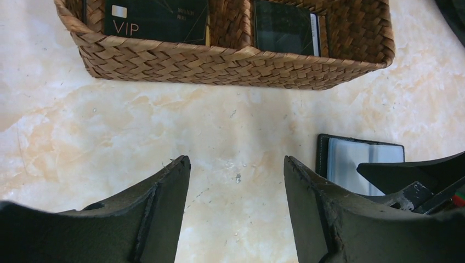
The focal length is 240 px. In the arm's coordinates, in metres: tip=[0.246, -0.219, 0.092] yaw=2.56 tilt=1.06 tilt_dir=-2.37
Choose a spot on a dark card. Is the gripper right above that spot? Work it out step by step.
Dark card: pixel (162, 20)
Spot straight below the gripper: (204, 163)
Gap right in the picture ≈ -0.046 m
Gap up in the picture ≈ 0.125 m
Picture right, in the arm's axes = (cos(yaw), sin(yaw)) = (cos(2.56), sin(2.56)) = (-0.836, 0.549)
Picture up, in the arm's axes = (-sin(yaw), cos(yaw)) = (-0.549, -0.836)
Move = gap right * picture right + gap up * picture up = -0.046 * (-0.836, 0.549) + 0.125 * (-0.549, -0.836) = (-0.030, -0.130) m
Target = tip + move = (0.246, -0.219) + (-0.030, -0.130) = (0.216, -0.349) m
Distance to move = sqrt((-0.030)^2 + (-0.130)^2) = 0.133 m
Lined up (within 0.02 m)? 0.133 >= 0.02, so no
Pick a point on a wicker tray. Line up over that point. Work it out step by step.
Wicker tray: pixel (230, 63)
Spot straight below the gripper: (204, 163)
Gap right in the picture ≈ -0.001 m
Gap up in the picture ≈ 0.070 m
Picture right, in the arm's axes = (cos(yaw), sin(yaw)) = (cos(2.56), sin(2.56)) = (-0.836, 0.549)
Picture up, in the arm's axes = (-sin(yaw), cos(yaw)) = (-0.549, -0.836)
Move = gap right * picture right + gap up * picture up = -0.001 * (-0.836, 0.549) + 0.070 * (-0.549, -0.836) = (-0.038, -0.059) m
Target = tip + move = (0.246, -0.219) + (-0.038, -0.059) = (0.208, -0.278) m
Distance to move = sqrt((-0.038)^2 + (-0.059)^2) = 0.070 m
Lined up before moving (within 0.02 m)? 0.070 >= 0.02, so no
